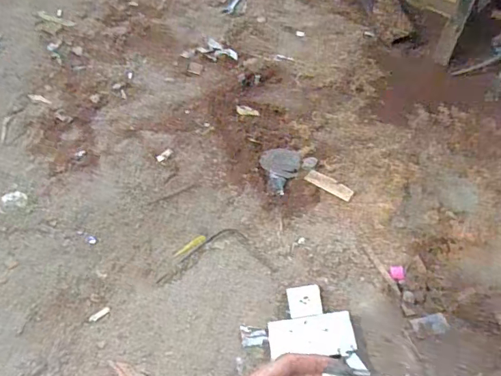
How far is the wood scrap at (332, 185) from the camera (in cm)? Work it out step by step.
Endpoints: (307, 173), (352, 197)
True size ≈ 9.9 cm
Size in pixels = sqrt((352 - 307)^2 + (197 - 173)^2) = 51 px
Focal length ≈ 460 px
Depth = focal length * true size / size in pixels = 460 * 9.9 / 51 = 89.3 cm
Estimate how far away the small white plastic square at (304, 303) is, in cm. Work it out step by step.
Endpoints: (287, 304), (321, 298)
True size ≈ 5.4 cm
Size in pixels = sqrt((321 - 287)^2 + (304 - 298)^2) = 35 px
Depth = focal length * true size / size in pixels = 460 * 5.4 / 35 = 71.0 cm
